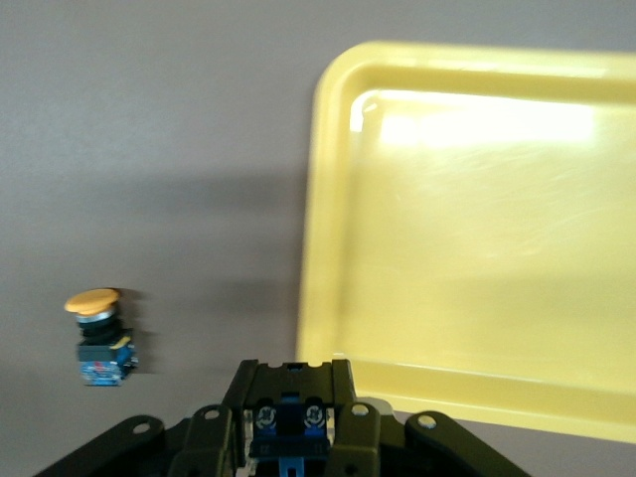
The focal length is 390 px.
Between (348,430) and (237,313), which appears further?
(237,313)

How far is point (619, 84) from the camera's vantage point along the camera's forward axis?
0.243 m

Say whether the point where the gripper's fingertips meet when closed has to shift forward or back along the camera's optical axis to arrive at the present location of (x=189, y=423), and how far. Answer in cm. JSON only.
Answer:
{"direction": "back", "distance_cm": 4.6}

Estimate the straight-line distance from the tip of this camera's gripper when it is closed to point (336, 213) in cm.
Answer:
14.4

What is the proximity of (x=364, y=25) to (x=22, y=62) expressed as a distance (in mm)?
270

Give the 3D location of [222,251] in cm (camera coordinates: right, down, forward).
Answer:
(-8.1, 1.0, 31.8)

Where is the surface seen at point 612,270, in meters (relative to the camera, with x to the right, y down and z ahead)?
(0.218, 0.023, 0.284)

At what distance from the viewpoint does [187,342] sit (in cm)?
34.1

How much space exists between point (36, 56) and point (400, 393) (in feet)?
1.282

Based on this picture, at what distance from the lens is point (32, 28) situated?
29.6 centimetres

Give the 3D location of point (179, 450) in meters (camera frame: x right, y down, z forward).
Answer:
(-0.038, 0.057, 0.103)

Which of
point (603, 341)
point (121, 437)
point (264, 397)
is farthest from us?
point (603, 341)

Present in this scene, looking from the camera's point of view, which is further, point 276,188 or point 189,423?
point 276,188

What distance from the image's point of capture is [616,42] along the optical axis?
0.253 metres

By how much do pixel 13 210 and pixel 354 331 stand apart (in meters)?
0.314

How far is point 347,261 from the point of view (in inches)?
12.07

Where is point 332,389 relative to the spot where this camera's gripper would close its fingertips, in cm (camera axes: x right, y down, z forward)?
(1.5, -0.7, -2.9)

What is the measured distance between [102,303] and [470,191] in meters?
0.305

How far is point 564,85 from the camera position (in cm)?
24.9

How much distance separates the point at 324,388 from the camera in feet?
0.441

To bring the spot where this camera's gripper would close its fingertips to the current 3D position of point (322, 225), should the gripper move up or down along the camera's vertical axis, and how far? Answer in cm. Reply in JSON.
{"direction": "up", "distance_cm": 7.0}

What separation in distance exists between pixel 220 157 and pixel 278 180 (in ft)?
0.163

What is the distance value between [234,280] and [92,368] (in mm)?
143

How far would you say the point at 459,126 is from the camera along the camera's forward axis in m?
0.276

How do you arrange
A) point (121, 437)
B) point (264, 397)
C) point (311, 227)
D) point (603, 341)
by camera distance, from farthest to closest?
point (603, 341), point (311, 227), point (264, 397), point (121, 437)

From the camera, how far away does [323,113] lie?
25.8 centimetres

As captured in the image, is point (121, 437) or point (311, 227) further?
point (311, 227)
